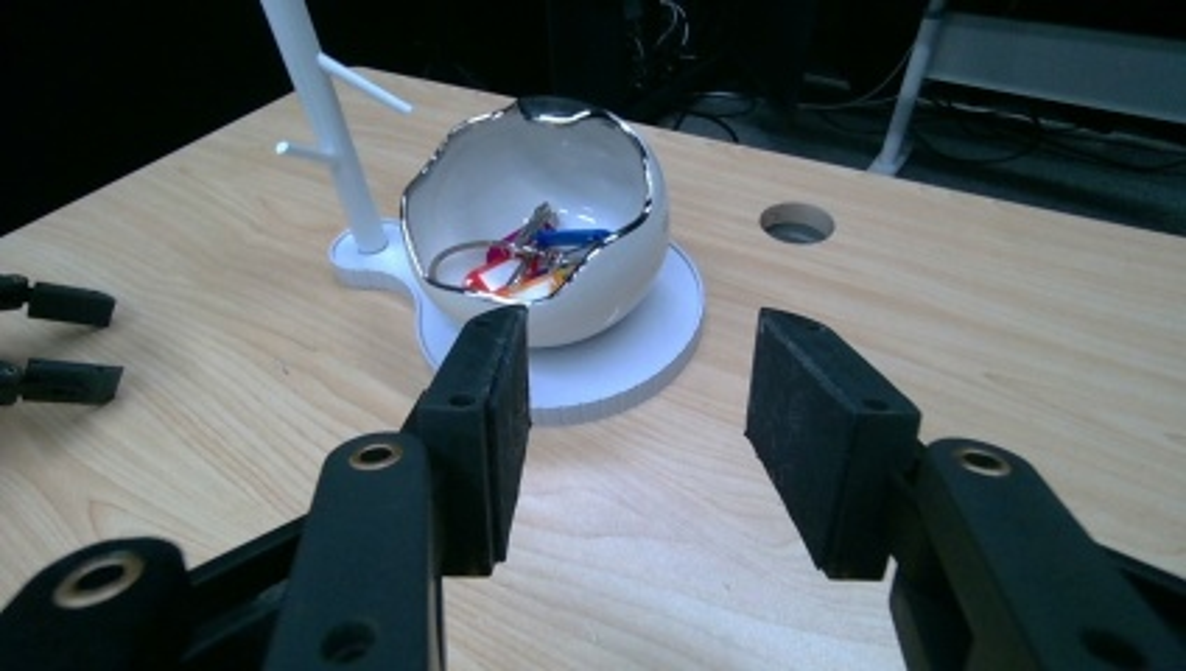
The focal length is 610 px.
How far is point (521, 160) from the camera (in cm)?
35.5
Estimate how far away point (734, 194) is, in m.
0.45
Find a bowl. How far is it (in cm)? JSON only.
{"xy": [532, 202], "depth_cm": 36.8}
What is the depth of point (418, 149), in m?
0.53
